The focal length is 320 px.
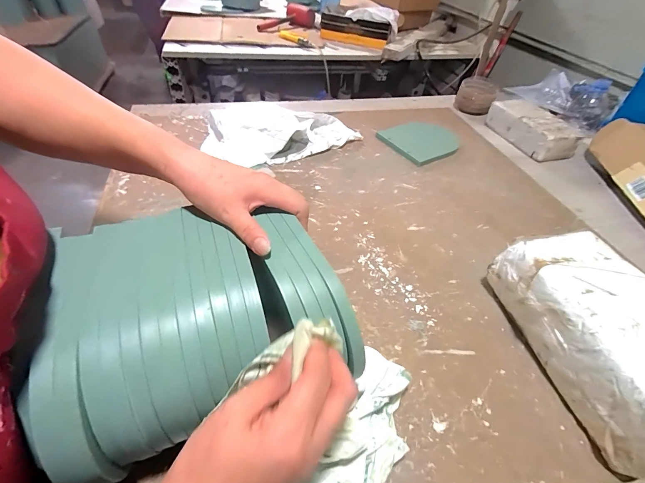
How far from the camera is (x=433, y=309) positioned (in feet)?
1.414

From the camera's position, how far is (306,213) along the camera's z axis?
0.319 meters

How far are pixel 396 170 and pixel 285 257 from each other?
0.474 m

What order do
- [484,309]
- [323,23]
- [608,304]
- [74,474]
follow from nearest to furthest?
[74,474], [608,304], [484,309], [323,23]

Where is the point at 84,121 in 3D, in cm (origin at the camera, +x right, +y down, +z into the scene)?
(-20.8, -10.6, 27.7)

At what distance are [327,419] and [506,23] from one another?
179.5 centimetres

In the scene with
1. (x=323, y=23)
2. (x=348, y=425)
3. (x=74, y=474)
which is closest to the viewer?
(x=74, y=474)

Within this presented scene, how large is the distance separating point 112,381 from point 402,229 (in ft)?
1.466

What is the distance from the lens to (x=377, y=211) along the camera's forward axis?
1.885 feet

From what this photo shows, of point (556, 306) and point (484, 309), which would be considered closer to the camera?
point (556, 306)

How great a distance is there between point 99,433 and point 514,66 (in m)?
1.723

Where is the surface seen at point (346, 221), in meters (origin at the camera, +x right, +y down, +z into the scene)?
(0.041, -0.035, 0.546)

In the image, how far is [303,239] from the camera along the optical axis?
0.974 feet

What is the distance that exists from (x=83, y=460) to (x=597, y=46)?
1724mm

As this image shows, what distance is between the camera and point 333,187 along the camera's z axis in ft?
2.027

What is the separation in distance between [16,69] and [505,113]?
3.037 feet

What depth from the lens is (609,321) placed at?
12.18 inches

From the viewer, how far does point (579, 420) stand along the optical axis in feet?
1.113

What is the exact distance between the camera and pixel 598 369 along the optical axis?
303mm

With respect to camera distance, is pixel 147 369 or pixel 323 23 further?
pixel 323 23

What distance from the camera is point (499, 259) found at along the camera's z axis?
421 millimetres

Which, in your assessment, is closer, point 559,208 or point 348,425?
point 348,425

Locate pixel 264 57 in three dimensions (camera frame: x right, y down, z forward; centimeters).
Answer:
(-25.8, -81.7, 140.1)
